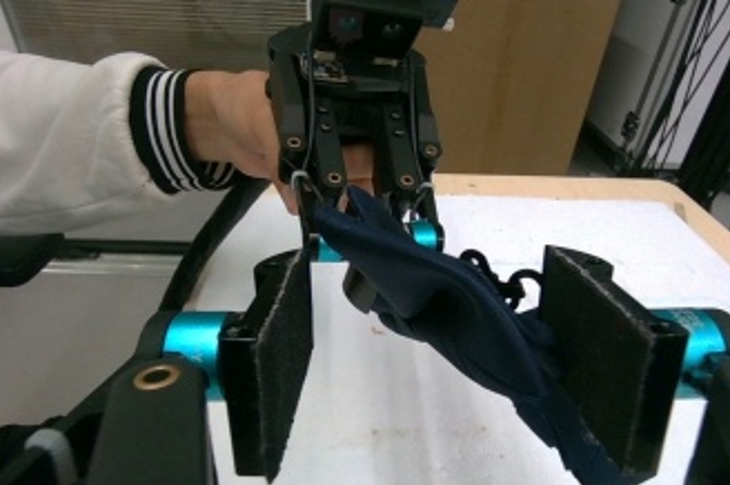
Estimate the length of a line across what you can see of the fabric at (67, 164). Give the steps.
Real size ≈ 10.8 cm
Edge pixels: (67, 63), (67, 228)
Apparent size = 228 − 63 = 165 px
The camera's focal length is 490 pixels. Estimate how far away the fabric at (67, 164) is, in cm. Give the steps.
Depth = focal length × real size / apparent size = 490 × 10.8 / 165 = 32.1 cm
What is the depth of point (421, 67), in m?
0.227
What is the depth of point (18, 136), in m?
0.304
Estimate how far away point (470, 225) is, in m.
0.517
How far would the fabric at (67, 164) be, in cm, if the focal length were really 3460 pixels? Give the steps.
Depth = focal length × real size / apparent size = 3460 × 10.8 / 165 = 226.5 cm
